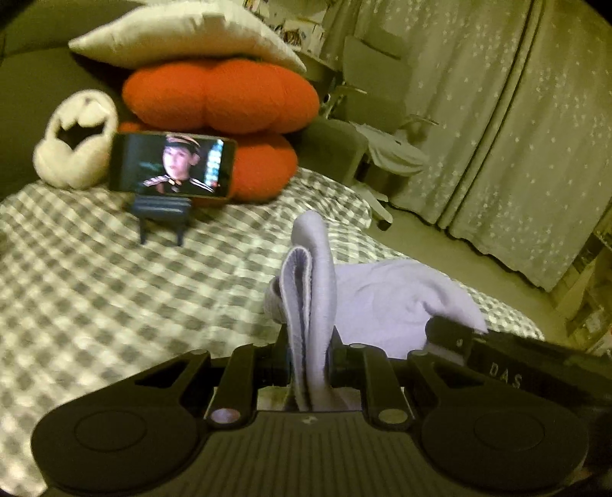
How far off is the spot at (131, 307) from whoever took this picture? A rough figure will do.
Approximately 25 centimeters
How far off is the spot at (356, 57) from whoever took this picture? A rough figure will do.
Approximately 126 centimeters
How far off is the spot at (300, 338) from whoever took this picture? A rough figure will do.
Approximately 12 centimeters
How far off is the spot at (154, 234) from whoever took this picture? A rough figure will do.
Approximately 34 centimeters
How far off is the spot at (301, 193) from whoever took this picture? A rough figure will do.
Approximately 57 centimeters
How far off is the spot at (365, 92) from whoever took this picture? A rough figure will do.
Approximately 110 centimeters
